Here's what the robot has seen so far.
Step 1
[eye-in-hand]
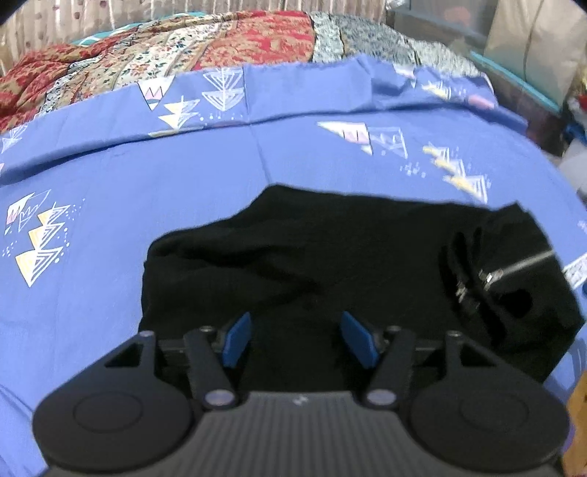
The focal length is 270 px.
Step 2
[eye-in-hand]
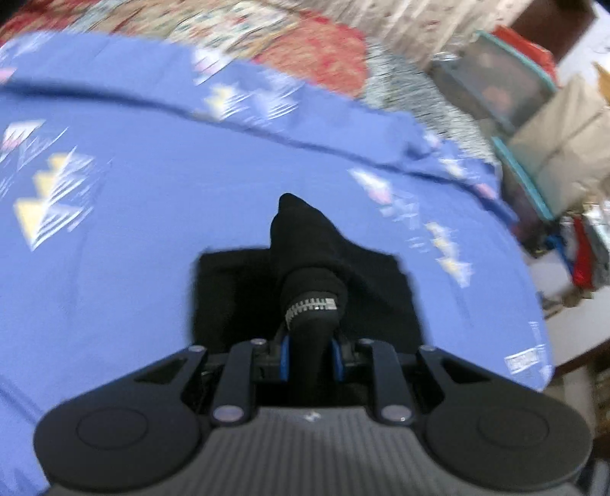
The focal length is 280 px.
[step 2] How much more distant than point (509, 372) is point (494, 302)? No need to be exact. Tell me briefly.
79 mm farther.

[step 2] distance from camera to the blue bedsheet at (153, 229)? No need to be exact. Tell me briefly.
Approximately 253 mm.

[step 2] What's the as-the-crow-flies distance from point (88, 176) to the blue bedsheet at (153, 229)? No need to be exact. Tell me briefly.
Approximately 117 mm.

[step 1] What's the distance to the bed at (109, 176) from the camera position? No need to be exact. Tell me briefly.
About 316 mm.

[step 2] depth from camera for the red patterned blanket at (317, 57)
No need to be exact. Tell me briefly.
Looks like 495 mm.

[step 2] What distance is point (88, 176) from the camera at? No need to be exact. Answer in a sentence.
That's 238 mm.

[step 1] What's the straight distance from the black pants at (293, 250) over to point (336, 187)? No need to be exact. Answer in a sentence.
My estimate is 149 mm.

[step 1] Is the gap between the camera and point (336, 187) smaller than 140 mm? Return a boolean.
False

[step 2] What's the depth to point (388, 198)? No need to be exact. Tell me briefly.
Looks like 474 mm.

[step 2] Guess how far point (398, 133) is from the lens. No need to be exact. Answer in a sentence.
That's 535 mm.

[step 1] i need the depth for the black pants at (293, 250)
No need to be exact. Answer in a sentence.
The depth is 195 mm.

